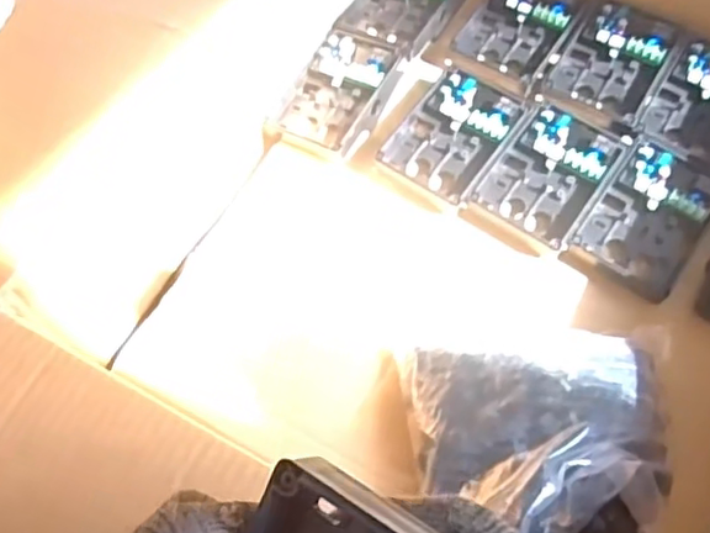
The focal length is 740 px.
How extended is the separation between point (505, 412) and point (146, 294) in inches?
11.90

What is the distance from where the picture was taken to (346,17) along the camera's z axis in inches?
28.02

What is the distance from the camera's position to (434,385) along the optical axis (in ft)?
1.756

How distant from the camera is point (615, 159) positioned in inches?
24.59

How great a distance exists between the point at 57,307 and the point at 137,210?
0.095 meters

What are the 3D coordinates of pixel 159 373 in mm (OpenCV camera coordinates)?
(-160, 87, 604)

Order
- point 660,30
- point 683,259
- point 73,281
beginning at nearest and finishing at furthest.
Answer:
point 73,281, point 683,259, point 660,30

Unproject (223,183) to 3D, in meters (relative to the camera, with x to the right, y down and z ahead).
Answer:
(-0.114, -0.072, 0.645)

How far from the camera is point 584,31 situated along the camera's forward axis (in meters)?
0.685

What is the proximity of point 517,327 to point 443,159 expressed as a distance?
0.160m

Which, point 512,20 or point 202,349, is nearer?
point 202,349

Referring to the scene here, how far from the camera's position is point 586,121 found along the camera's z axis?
0.634 metres

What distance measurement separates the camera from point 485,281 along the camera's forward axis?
0.610 m

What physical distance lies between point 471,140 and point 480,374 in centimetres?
22.0

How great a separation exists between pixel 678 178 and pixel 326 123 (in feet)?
0.987

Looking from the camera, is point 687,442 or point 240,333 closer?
point 687,442

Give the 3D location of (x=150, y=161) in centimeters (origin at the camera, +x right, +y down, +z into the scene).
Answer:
(-15.5, -8.0, 56.3)

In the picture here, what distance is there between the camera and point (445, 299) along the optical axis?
24.03 inches

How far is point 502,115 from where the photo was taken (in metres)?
0.637

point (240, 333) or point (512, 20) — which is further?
point (512, 20)

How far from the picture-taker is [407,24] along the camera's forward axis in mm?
703

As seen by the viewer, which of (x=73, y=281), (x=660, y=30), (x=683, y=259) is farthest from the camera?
(x=660, y=30)

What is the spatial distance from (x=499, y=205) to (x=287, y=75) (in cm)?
22.2
